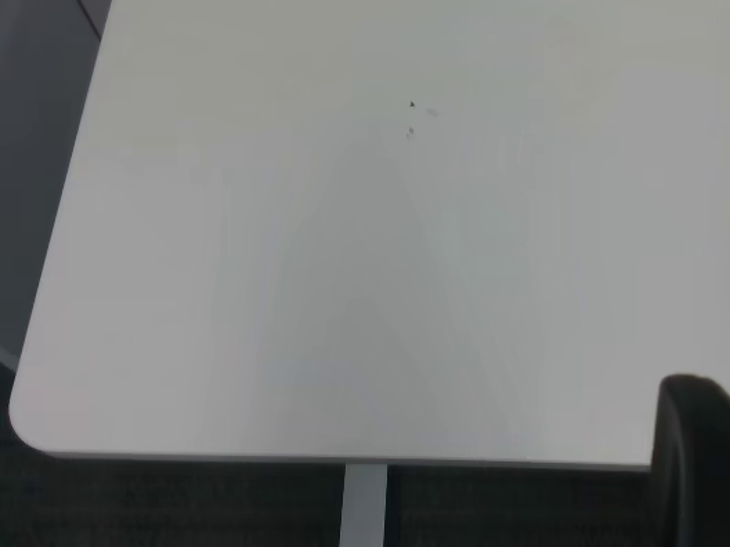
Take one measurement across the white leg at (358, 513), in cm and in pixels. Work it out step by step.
True span ≈ 6.1 cm
Endpoints: (342, 513), (385, 515)
Span in pixels = √((385 − 342)² + (515 − 513)²) = 43 px
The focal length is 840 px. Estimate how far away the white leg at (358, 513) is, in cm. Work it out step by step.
Distance = focal length × true span ÷ span in pixels = 840 × 6.1 ÷ 43 = 119.2 cm
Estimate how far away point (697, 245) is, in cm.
51.7
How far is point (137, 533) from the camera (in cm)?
122.9
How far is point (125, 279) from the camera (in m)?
0.508
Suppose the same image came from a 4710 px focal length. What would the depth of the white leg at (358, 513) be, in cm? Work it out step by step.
Distance = focal length × true span ÷ span in pixels = 4710 × 6.1 ÷ 43 = 668.2 cm
